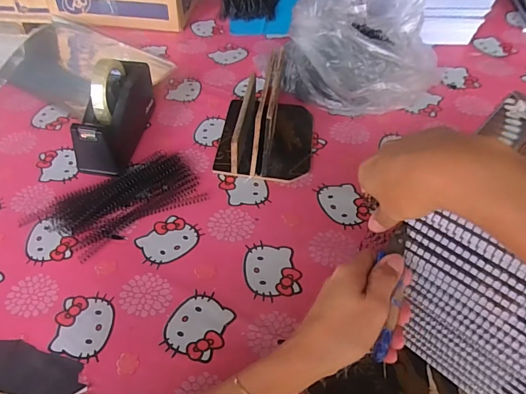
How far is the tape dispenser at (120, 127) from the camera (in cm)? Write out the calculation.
Opposite edges: (138, 61), (88, 173)
Actual span ≈ 20.4 cm
Span in pixels = √((138 - 88)² + (173 - 61)²) = 123 px
Focal length ≈ 390 px
Distance = focal length × actual span / span in pixels = 390 × 20.4 / 123 = 64.7 cm
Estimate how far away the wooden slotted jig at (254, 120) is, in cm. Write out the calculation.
Opposite edges: (277, 48), (277, 181)
Actual span ≈ 21.5 cm
Span in pixels = 181 - 48 = 133 px
Distance = focal length × actual span / span in pixels = 390 × 21.5 / 133 = 63.0 cm
